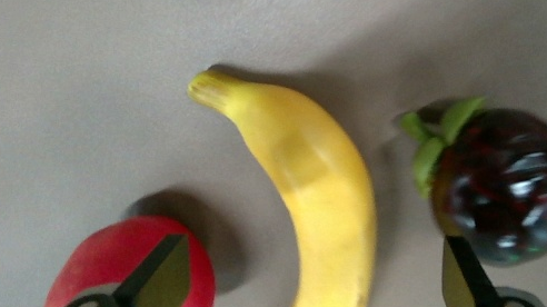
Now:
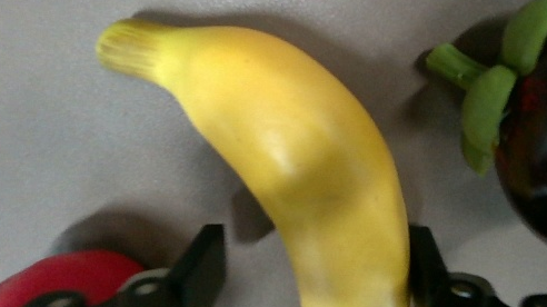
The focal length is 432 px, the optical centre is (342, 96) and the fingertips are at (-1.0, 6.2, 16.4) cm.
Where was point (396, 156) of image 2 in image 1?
[375, 179]
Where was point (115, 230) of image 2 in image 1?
[171, 204]
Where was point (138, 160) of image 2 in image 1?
[198, 158]
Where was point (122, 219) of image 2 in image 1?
[179, 197]
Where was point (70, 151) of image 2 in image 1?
[151, 147]
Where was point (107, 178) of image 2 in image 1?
[174, 168]
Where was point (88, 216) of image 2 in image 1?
[155, 192]
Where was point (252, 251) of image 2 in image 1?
[268, 230]
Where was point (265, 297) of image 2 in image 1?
[272, 264]
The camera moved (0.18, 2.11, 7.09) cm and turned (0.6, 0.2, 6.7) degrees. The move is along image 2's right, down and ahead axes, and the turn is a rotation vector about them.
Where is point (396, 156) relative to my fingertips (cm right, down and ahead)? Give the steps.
In image 1: (375, 179)
Lens distortion: small, but the point shifts too little to triangulate reliably
Depth ≈ 14.4 cm
Right of the camera = (x - centre x) · depth / focal length = (396 - 342) · 14.4 / 432 = 1.8 cm
Down from the camera = (y - centre y) · depth / focal length = (156 - 96) · 14.4 / 432 = 2.0 cm
Offset = (right, down, depth) - fingertips = (1.8, 2.0, 14.4) - (-1.0, 6.2, 16.4) = (2.8, -4.2, -2.0) cm
Between the fingers? no
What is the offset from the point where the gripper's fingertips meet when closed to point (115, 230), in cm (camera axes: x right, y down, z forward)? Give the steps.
In image 1: (171, 204)
Lens distortion: small
Corrected for the turn = (171, 204) rotated by (-0.6, -0.2, -6.7) degrees = (183, 228)
Shift in x = 183 - 115 = 68 px
Pixels from centre = 183 - 342 = -159 px
Depth = (focal length · move right - pixels from centre · move ahead) / shift = (432 · 0.18 - (-159) · 7.09) / 68 = (77.76 - (-1127.31)) / 68 = 1205.07 / 68 = 17.7 cm
Right of the camera ≈ -9.4 cm
Down from the camera ≈ 5.6 cm
Offset = (right, down, depth) - fingertips = (-9.4, 5.6, 17.7) - (-1.0, 6.2, 16.4) = (-8.4, -0.6, 1.3) cm
Between the fingers? no
